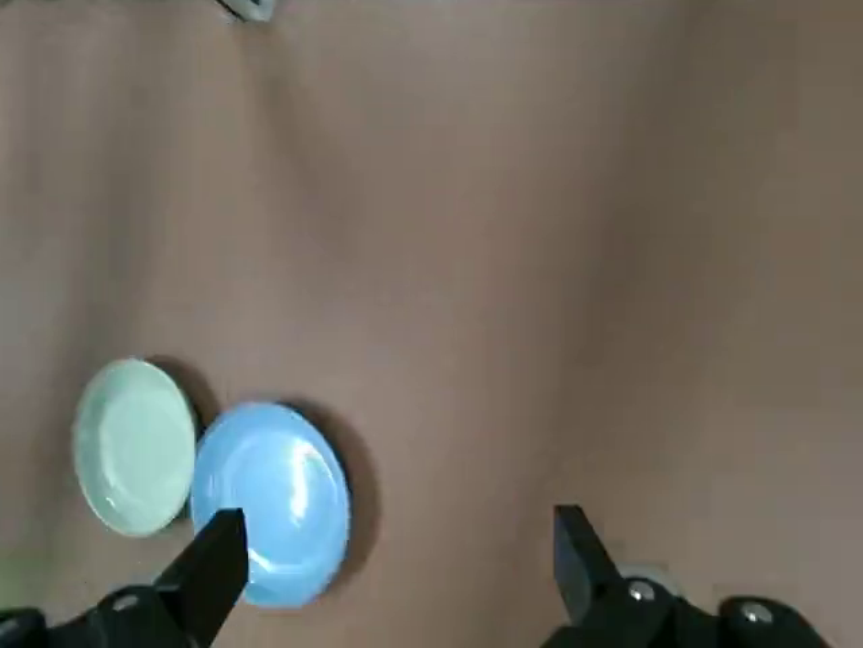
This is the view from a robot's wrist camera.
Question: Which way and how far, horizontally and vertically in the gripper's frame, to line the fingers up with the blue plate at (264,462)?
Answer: left by 167 mm, down by 130 mm

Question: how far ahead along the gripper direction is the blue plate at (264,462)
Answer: 371 mm

